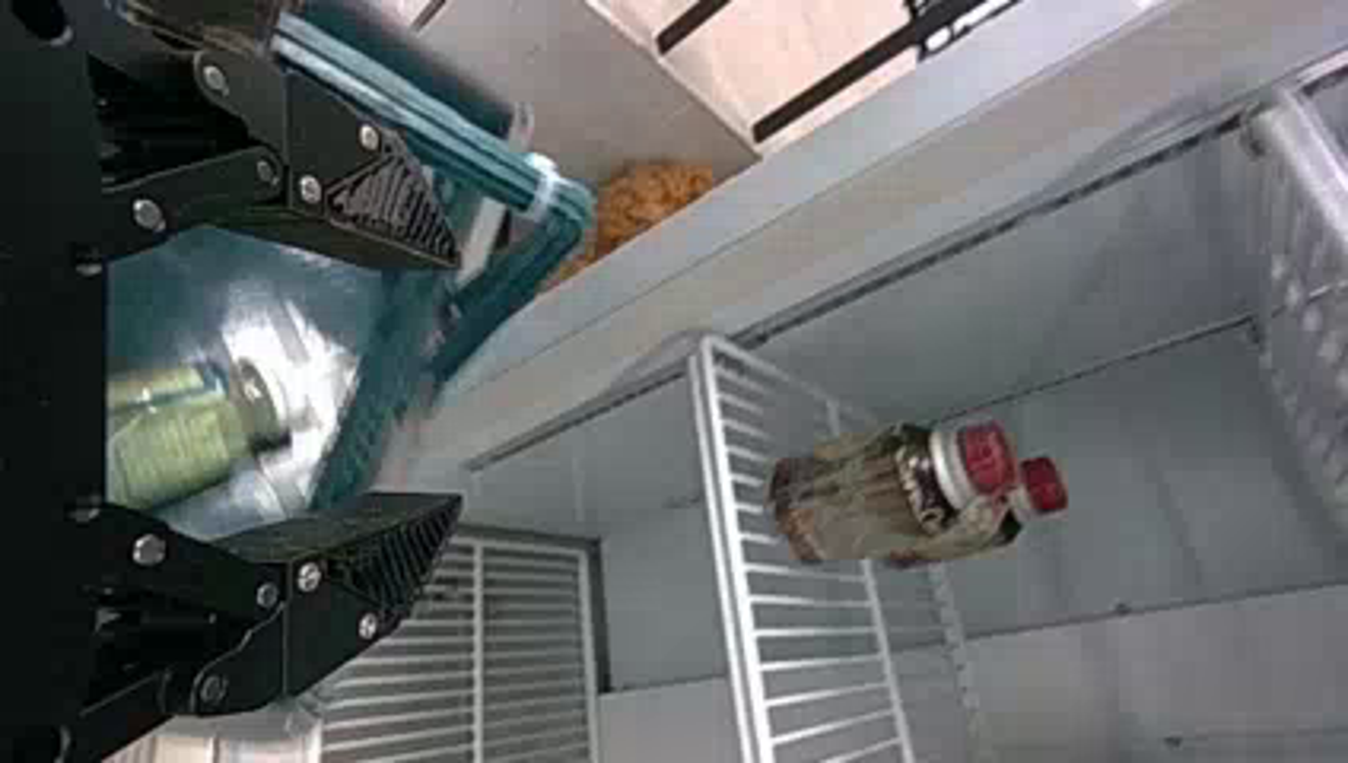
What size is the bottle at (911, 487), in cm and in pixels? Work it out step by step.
True size ≈ 12.8 cm
Opposite edges: (778, 518), (1016, 463)
Apparent size = √((1016 − 778)² + (518 − 463)²) = 244 px
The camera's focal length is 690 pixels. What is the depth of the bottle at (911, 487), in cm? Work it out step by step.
Depth = focal length × true size ÷ apparent size = 690 × 12.8 ÷ 244 = 36.2 cm
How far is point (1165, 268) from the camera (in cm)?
42.9
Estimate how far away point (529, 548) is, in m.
0.83
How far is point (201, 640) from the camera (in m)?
0.11
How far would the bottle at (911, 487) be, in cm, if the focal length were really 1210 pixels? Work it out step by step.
Depth = focal length × true size ÷ apparent size = 1210 × 12.8 ÷ 244 = 63.5 cm
